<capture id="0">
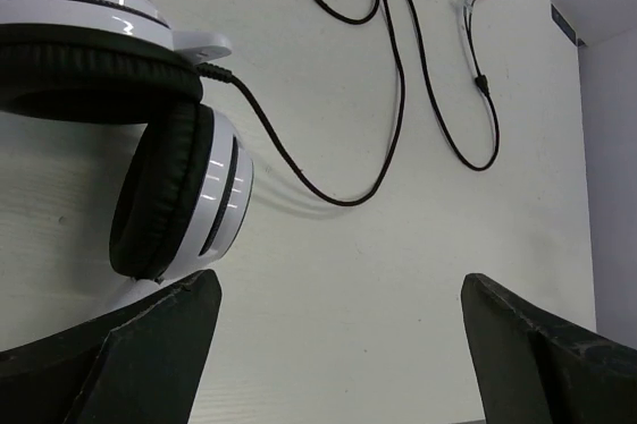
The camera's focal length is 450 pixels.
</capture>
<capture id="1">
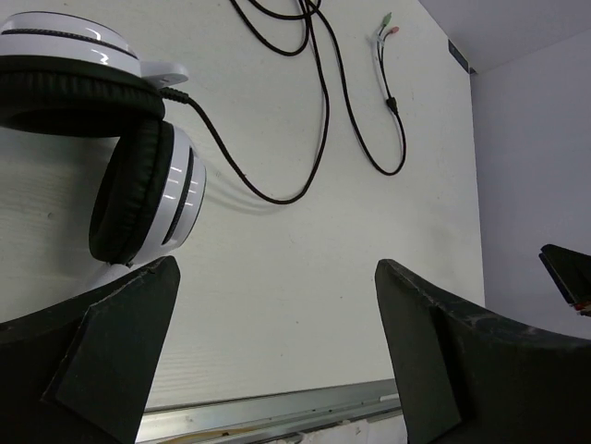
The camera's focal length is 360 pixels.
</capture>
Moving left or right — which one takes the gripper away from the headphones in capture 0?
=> right
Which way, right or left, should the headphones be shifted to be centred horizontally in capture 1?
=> right
